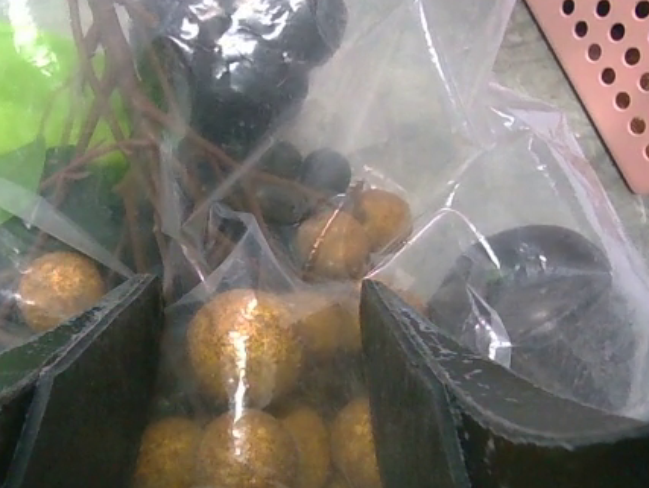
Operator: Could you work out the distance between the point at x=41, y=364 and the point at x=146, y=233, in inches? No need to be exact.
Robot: 3 in
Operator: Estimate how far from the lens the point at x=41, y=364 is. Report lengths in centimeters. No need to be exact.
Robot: 9 cm
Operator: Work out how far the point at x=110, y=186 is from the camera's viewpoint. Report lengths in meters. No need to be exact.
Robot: 0.17 m
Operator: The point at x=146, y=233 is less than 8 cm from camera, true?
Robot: no
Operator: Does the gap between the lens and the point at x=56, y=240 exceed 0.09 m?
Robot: yes
